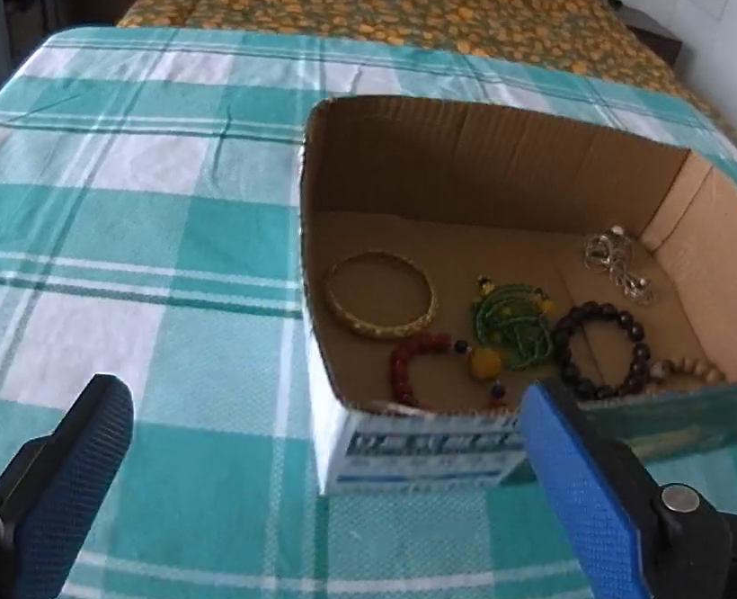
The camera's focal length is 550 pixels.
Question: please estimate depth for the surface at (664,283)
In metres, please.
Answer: 0.384 metres

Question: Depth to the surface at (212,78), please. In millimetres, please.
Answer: 487 millimetres

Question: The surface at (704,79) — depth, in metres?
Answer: 2.217 metres

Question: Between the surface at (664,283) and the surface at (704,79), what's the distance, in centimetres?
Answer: 254.8 centimetres

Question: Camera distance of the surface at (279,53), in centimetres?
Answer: 54.5 centimetres

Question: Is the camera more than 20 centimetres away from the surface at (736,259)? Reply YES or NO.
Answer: YES

